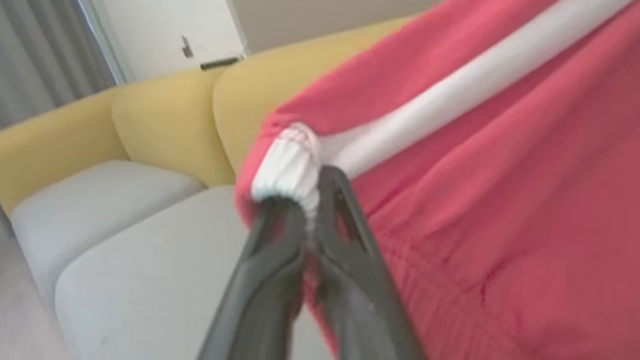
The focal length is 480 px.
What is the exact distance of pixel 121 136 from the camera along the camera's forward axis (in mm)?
2321

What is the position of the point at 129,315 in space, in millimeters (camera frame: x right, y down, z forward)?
(-339, 241, 861)

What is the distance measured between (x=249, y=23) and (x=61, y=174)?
1327mm

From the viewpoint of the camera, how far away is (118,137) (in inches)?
92.99

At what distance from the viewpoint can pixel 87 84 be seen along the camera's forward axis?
10.023 feet

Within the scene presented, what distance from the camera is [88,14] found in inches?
114.90

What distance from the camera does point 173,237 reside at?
111.6cm

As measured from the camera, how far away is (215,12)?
5.618 ft

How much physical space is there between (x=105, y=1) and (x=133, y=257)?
2.04 metres

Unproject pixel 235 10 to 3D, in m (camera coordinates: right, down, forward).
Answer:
(-0.298, -0.600, 1.649)

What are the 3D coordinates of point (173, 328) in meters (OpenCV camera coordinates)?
(-0.232, 0.234, 0.770)

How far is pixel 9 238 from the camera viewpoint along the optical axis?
9.340 ft

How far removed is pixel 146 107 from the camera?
1845 mm

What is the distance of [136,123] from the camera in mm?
2041
